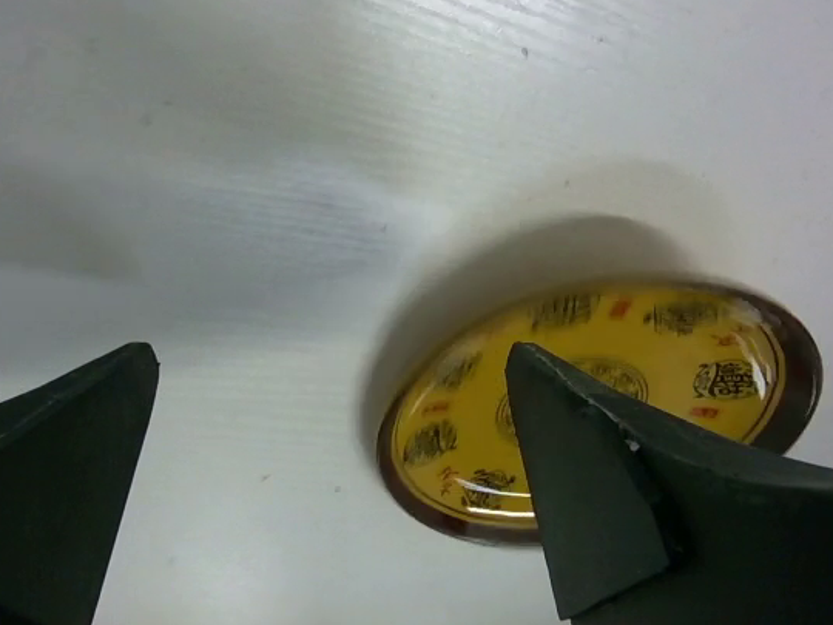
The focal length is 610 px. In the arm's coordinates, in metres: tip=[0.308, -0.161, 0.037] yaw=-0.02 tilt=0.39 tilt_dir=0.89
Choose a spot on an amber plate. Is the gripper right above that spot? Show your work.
Amber plate: at (674, 364)
Spot straight below the gripper: (299, 287)
Offset right in the picture: about 0.130 m
Offset up in the picture: about -0.045 m
Picture right, in the arm's axes = (cos(yaw), sin(yaw)) = (cos(-0.02), sin(-0.02)) = (1.000, -0.020)
Picture up, in the arm's axes = (-sin(yaw), cos(yaw)) = (0.020, 1.000)
Move = offset right * picture right + offset up * picture up = 0.130 * (1.000, -0.020) + (-0.045) * (0.020, 1.000) = (0.129, -0.048) m
New position = tip + move = (0.308, -0.161) + (0.129, -0.048) = (0.437, -0.209) m
Distance to move = sqrt(0.129^2 + (-0.048)^2) = 0.138 m
Lined up (within 0.02 m)? 0.138 >= 0.02, so no
